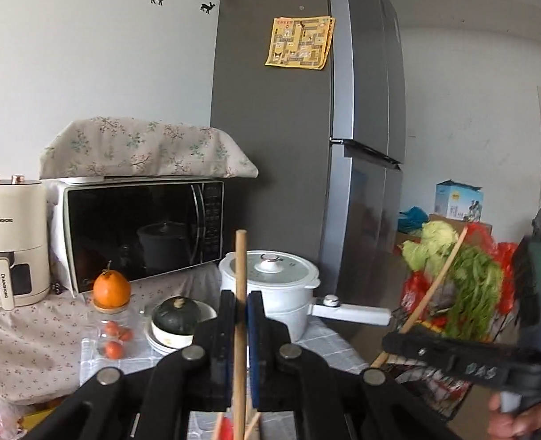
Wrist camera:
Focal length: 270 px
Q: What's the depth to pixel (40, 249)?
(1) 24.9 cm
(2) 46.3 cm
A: (2) 46.3 cm
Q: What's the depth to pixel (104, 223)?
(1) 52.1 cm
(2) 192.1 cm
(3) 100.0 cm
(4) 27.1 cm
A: (1) 52.1 cm
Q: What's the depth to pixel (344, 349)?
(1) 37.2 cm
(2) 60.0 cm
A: (2) 60.0 cm
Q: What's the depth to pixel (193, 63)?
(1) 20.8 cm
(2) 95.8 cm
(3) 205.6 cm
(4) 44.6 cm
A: (2) 95.8 cm
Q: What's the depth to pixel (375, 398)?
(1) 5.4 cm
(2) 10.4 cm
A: (1) 5.4 cm
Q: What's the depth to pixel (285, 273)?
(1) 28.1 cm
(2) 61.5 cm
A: (2) 61.5 cm
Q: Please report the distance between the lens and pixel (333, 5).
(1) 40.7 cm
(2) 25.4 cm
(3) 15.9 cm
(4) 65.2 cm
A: (4) 65.2 cm
